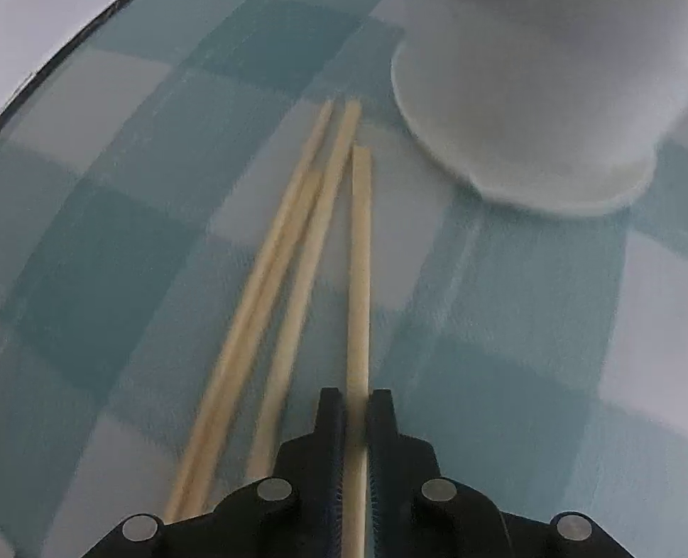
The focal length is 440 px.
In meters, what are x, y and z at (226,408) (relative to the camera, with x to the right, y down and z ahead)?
(-0.035, 0.038, 0.122)

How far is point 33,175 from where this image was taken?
15.8 cm

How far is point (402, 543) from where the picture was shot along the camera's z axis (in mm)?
65

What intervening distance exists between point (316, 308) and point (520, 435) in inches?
2.92

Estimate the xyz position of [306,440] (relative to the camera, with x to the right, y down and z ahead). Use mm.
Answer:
(-9, 37, 94)

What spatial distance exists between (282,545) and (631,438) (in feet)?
0.384

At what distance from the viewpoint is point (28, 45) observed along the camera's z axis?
2.123 ft

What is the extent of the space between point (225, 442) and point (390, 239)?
0.271ft

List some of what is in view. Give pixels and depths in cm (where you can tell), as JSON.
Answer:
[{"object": "white divided holder", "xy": [552, 32]}, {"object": "checked tablecloth", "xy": [77, 238], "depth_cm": 14.5}]

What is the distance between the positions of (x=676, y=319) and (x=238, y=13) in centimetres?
24.6

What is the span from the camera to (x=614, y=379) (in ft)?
0.405

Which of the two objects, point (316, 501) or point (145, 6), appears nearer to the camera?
point (316, 501)

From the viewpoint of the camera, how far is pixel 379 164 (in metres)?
0.156

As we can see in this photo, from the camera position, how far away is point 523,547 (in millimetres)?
61

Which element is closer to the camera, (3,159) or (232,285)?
(232,285)

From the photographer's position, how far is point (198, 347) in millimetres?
130

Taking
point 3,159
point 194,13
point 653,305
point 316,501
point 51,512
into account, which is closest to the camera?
point 316,501

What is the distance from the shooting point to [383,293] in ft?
0.447
